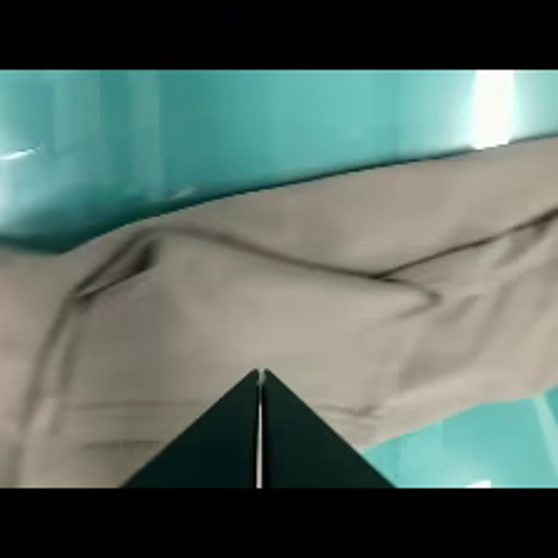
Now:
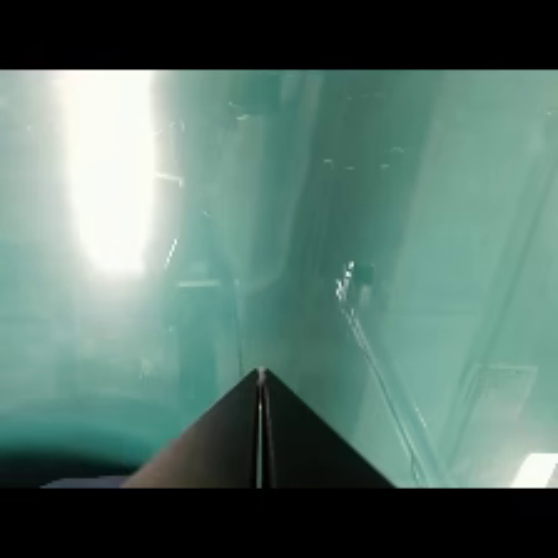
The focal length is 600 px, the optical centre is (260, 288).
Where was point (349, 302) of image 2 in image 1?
hidden
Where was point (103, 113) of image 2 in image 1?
out of view
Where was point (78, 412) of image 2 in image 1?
out of view
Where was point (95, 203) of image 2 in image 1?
out of view
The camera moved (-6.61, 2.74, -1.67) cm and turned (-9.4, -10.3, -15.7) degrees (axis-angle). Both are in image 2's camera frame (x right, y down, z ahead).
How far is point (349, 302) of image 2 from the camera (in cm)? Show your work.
Same point in image 1: hidden, so can't triangulate
Depth by eye: about 38.3 cm
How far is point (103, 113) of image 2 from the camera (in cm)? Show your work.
Same point in image 1: out of view, so can't triangulate
Depth by eye: about 32.0 cm
